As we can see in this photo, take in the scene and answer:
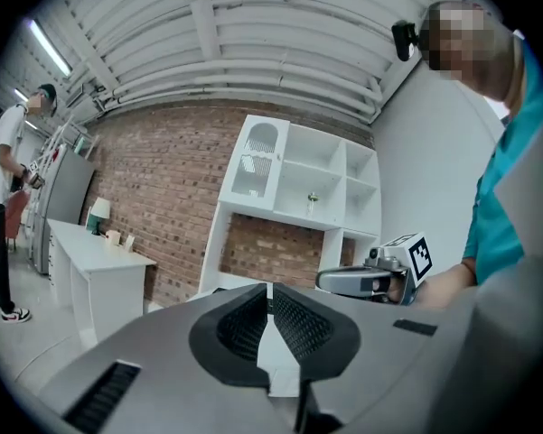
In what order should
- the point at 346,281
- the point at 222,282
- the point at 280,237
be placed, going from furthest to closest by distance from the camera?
the point at 280,237 > the point at 222,282 > the point at 346,281

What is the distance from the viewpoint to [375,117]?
1055 mm

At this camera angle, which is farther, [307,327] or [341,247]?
[341,247]

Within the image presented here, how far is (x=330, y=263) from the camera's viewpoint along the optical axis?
0.759 meters

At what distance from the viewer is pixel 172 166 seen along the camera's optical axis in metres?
1.063

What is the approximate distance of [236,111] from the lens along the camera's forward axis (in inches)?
47.91

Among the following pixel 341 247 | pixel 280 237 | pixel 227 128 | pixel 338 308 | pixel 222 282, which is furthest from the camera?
pixel 227 128

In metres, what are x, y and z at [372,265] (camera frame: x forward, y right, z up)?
(0.195, 0.173, -0.082)

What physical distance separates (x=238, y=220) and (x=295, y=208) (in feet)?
1.418

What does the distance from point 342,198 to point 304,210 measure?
0.280 meters

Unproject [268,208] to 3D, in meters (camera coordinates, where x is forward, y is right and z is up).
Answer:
(0.701, -0.014, 0.042)

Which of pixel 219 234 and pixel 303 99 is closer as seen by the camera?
pixel 219 234

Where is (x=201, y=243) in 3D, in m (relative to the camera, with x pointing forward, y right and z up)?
(0.965, -0.540, -0.200)

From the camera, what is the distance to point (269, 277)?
94.2cm

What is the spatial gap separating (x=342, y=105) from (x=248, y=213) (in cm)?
146.9

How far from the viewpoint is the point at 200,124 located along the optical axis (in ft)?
3.820

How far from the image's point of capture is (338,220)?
752 millimetres

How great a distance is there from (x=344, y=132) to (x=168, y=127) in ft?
6.338

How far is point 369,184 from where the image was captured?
0.796 m

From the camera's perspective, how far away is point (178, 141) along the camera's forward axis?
1115 mm

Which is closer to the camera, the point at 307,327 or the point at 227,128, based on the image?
the point at 307,327

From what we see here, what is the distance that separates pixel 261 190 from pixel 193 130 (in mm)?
1122

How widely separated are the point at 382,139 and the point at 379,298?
67.87 inches
